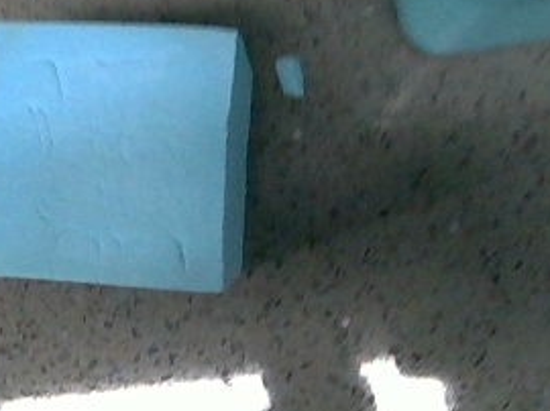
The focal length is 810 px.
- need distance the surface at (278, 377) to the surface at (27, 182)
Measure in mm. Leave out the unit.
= 94
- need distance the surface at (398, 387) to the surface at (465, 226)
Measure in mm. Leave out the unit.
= 47
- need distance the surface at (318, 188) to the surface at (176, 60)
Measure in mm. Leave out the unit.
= 69
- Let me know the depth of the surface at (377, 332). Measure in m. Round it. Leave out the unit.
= 0.23
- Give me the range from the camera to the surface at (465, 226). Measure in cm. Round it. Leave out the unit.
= 23
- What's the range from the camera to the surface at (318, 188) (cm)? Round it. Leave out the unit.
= 23
